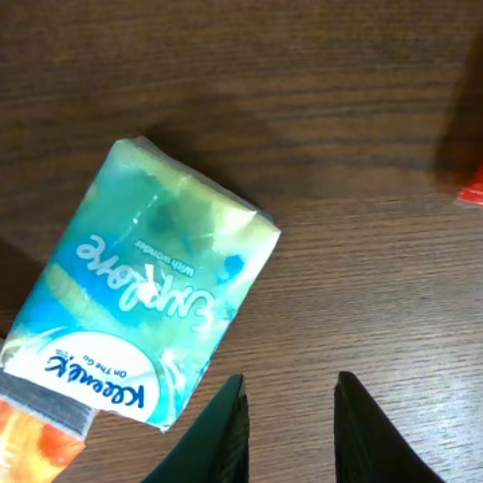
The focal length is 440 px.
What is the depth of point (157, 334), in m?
0.126
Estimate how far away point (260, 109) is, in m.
0.145
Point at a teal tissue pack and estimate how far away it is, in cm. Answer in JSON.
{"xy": [167, 243], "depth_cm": 12.2}
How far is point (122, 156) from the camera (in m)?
0.116
